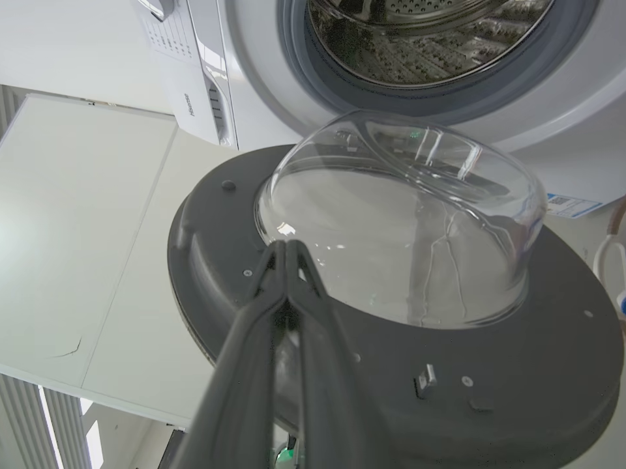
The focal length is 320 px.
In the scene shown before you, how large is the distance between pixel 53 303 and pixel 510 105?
138.2 centimetres

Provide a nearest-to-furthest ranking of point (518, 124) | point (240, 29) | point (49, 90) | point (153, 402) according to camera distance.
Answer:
1. point (240, 29)
2. point (518, 124)
3. point (153, 402)
4. point (49, 90)

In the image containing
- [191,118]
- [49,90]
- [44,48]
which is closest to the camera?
[191,118]

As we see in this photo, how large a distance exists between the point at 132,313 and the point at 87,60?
1.040 meters

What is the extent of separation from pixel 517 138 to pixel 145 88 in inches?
54.84

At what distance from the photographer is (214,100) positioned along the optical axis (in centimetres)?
51.7

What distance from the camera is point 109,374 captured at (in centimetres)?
96.4

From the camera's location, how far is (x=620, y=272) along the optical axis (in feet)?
1.487

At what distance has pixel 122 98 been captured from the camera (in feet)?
4.554

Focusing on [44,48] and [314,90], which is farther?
[44,48]

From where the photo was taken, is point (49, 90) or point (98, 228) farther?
point (49, 90)

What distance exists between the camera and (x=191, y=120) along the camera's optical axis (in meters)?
0.585

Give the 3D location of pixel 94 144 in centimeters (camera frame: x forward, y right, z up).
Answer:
(133.3, -96.8, 40.3)

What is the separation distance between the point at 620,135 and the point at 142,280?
1.238 metres

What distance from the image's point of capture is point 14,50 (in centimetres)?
119.2

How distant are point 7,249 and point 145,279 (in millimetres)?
576

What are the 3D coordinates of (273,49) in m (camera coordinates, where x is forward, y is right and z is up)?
(0.439, -0.055, 0.257)

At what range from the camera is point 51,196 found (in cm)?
121.1

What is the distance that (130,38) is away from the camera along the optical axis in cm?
107.9

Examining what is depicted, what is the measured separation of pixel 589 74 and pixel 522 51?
81 mm

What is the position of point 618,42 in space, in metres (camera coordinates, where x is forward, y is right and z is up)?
(0.360, 0.333, 0.209)

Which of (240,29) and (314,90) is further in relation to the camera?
(314,90)

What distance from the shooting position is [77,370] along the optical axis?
37.93 inches
